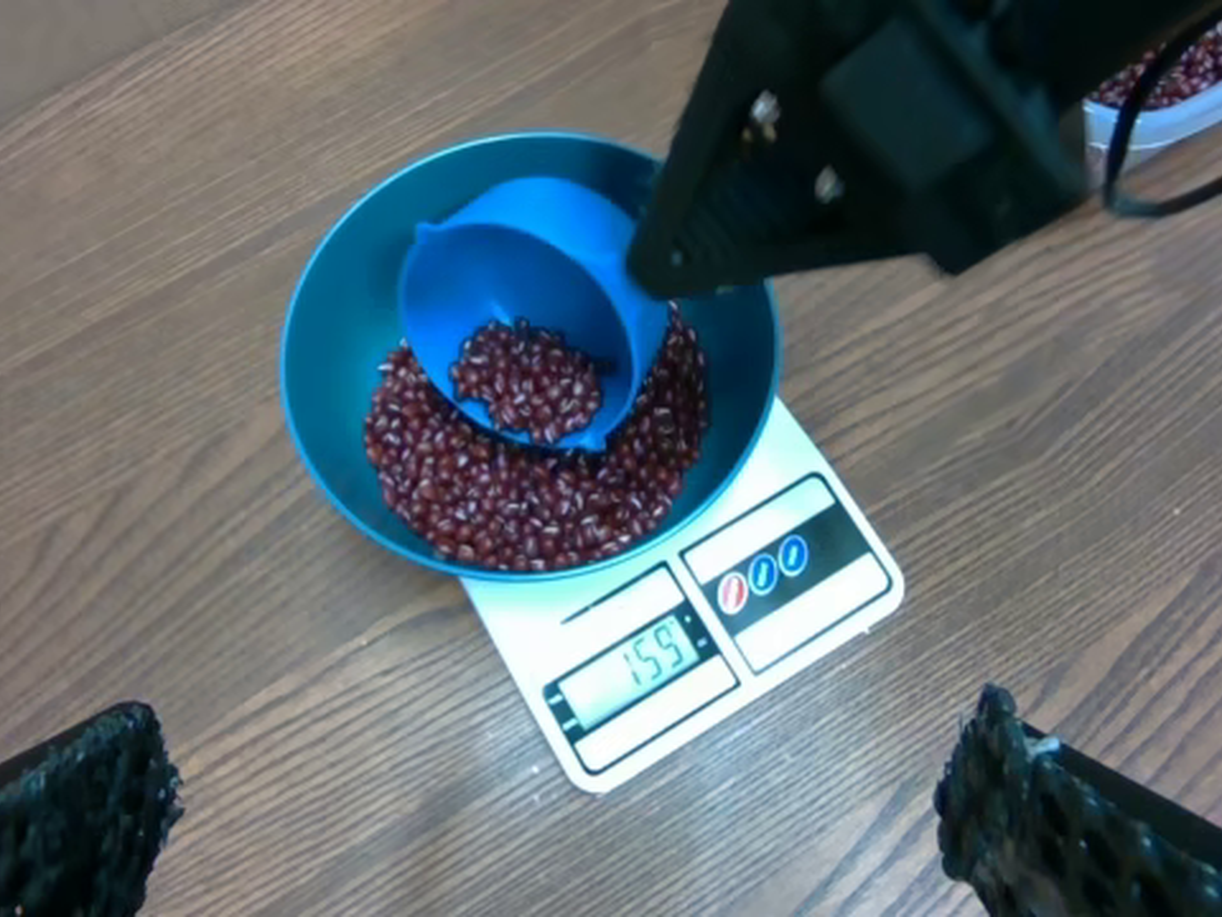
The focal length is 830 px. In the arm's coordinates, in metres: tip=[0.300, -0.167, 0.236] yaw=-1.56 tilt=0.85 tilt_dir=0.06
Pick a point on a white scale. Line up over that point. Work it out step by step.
White scale: pixel (647, 645)
Going straight down, the gripper lands at: (601, 786)
Offset right in the picture ≈ 0.019 m
Offset up in the picture ≈ 0.051 m
Picture right, in the arm's axes = (cos(yaw), sin(yaw)) = (cos(-1.56), sin(-1.56)) = (0.011, -1.000)
Picture up, in the arm's axes = (-sin(yaw), cos(yaw)) = (1.000, 0.011)
Move = offset right * picture right + offset up * picture up = 0.019 * (0.011, -1.000) + 0.051 * (1.000, 0.011) = (0.051, -0.018) m
Target = tip + move = (0.300, -0.167) + (0.051, -0.018) = (0.351, -0.185) m
Length of the move = sqrt(0.051^2 + (-0.018)^2) = 0.054 m
Lined up before moving (within 0.02 m)? 0.054 >= 0.02, so no
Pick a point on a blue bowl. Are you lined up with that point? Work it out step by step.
Blue bowl: pixel (342, 332)
Going straight down, the gripper lands at: (601, 786)
Offset right in the picture ≈ -0.093 m
Offset up in the picture ≈ 0.155 m
Picture right, in the arm's axes = (cos(yaw), sin(yaw)) = (cos(-1.56), sin(-1.56)) = (0.011, -1.000)
Picture up, in the arm's axes = (-sin(yaw), cos(yaw)) = (1.000, 0.011)
Move = offset right * picture right + offset up * picture up = -0.093 * (0.011, -1.000) + 0.155 * (1.000, 0.011) = (0.154, 0.095) m
Target = tip + move = (0.300, -0.167) + (0.154, 0.095) = (0.454, -0.072) m
Length of the move = sqrt(0.154^2 + 0.095^2) = 0.181 m
Lined up (within 0.02 m)? 0.181 >= 0.02, so no
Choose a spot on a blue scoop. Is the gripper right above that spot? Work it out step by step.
Blue scoop: pixel (523, 258)
Going straight down, the gripper lands at: (601, 786)
Offset right in the picture ≈ -0.022 m
Offset up in the picture ≈ 0.162 m
Picture right, in the arm's axes = (cos(yaw), sin(yaw)) = (cos(-1.56), sin(-1.56)) = (0.011, -1.000)
Picture up, in the arm's axes = (-sin(yaw), cos(yaw)) = (1.000, 0.011)
Move = offset right * picture right + offset up * picture up = -0.022 * (0.011, -1.000) + 0.162 * (1.000, 0.011) = (0.162, 0.024) m
Target = tip + move = (0.300, -0.167) + (0.162, 0.024) = (0.462, -0.143) m
Length of the move = sqrt(0.162^2 + 0.024^2) = 0.164 m
Lined up (within 0.02 m)? 0.164 >= 0.02, so no
